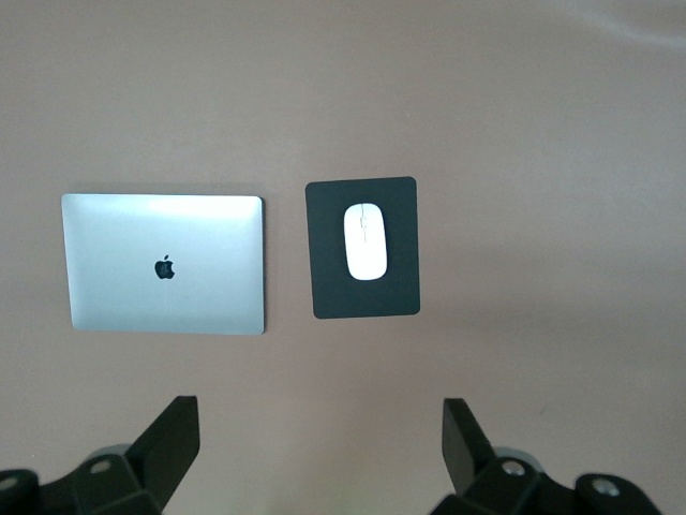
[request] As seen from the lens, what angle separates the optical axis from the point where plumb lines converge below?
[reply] 8 deg
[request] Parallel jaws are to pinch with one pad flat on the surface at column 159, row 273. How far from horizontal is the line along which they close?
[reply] 89 deg
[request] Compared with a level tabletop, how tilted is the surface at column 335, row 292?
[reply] 0 deg
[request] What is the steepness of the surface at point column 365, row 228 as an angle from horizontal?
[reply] 14 deg
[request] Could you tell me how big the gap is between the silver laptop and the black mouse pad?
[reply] 0.065 metres
